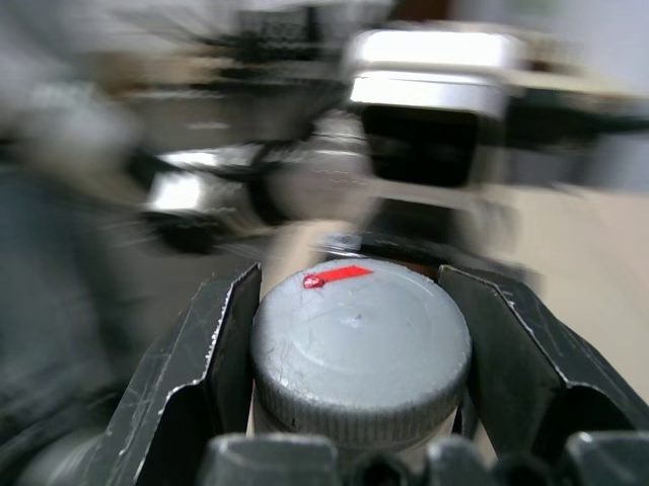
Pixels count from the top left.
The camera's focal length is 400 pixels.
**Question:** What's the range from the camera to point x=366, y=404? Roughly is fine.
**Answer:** Around 3 in.

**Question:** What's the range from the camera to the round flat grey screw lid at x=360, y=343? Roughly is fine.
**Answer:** Around 3 in.

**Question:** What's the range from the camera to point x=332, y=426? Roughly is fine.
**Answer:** Around 3 in.

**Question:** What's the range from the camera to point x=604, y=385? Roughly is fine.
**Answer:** Around 2 in.

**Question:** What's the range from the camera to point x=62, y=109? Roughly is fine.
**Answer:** Around 10 in.

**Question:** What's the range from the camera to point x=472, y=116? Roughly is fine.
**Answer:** Around 4 in.

